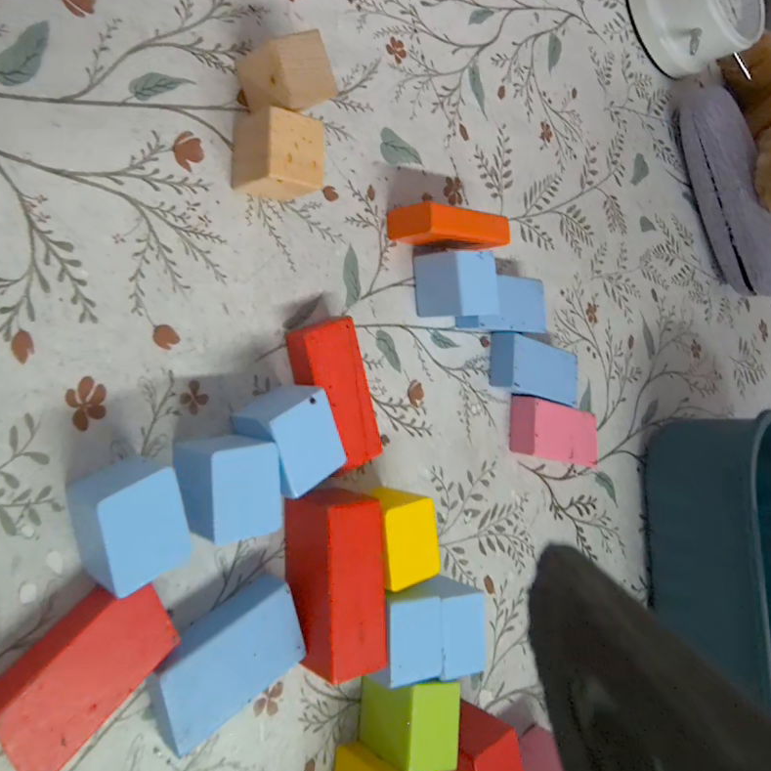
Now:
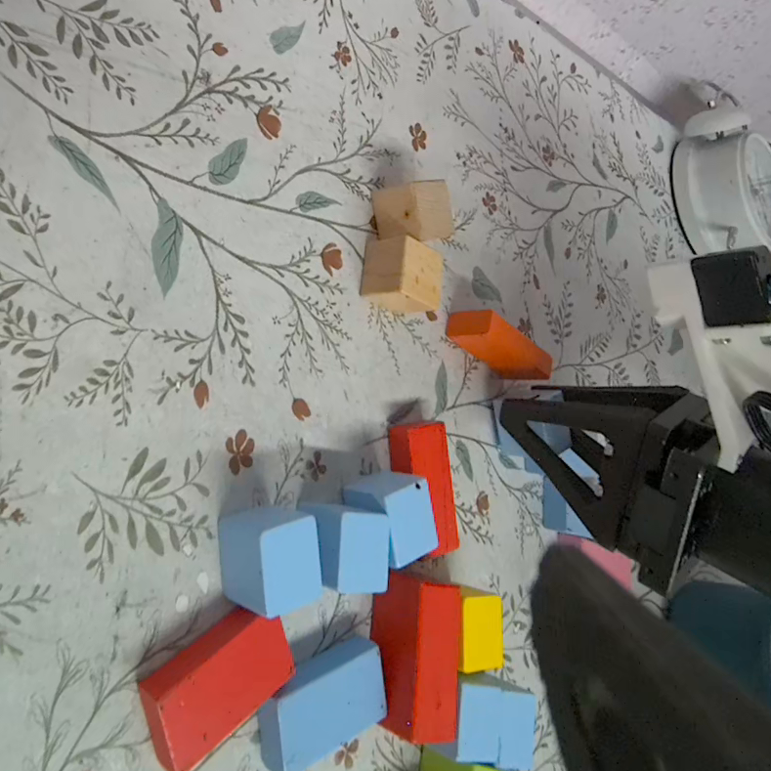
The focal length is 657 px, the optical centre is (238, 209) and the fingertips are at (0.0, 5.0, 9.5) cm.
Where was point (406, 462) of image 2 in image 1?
[307, 371]
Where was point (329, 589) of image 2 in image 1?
[206, 541]
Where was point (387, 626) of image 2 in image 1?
[301, 556]
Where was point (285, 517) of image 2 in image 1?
[137, 474]
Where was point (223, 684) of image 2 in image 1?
[85, 674]
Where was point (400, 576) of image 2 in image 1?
[301, 504]
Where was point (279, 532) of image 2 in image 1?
[125, 494]
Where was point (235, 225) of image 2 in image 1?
[45, 132]
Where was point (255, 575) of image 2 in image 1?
[100, 549]
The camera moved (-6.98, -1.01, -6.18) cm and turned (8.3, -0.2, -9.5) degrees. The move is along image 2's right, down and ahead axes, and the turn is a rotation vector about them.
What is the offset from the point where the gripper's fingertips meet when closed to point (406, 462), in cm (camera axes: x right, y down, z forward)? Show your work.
In image 1: (307, 371)
Lens distortion: small
Corrected for the turn = (307, 371) rotated by (-8.3, 0.2, 9.5) degrees = (276, 486)
Shift in x = 276 - 406 = -130 px
Pixels from centre = 276 - 238 = 38 px
Depth = (focal length * move right - pixels from centre * move ahead) / shift = (657 * (-6.98) - 38 * (-6.18)) / (-130) = (-4585.86 - (-234.84)) / (-130) = -4351.02 / (-130) = 33.5 cm
Right of the camera ≈ 8.6 cm
Down from the camera ≈ 12.2 cm
From the fingertips = (right, down, depth) - fingertips = (8.6, 12.2, 33.5) - (0.0, 5.0, 9.5) = (8.6, 7.2, 24.0) cm
Would the fingertips close on that exact spot? no
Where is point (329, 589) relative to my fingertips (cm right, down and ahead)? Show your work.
In image 1: (206, 541)
Lens distortion: small
Corrected for the turn = (206, 541) rotated by (-8.3, 0.2, 9.5) degrees = (138, 659)
Shift in x = 138 - 329 = -191 px
Pixels from centre = 138 - 238 = -100 px
Depth = (focal length * move right - pixels from centre * move ahead) / shift = (657 * (-6.98) - (-100) * (-6.18)) / (-191) = (-4585.86 - 618) / (-191) = -5203.86 / (-191) = 27.2 cm
Right of the camera ≈ 3.8 cm
Down from the camera ≈ 14.8 cm
From the fingertips = (right, down, depth) - fingertips = (3.8, 14.8, 27.2) - (0.0, 5.0, 9.5) = (3.8, 9.8, 17.7) cm
Would the fingertips close on that exact spot? no
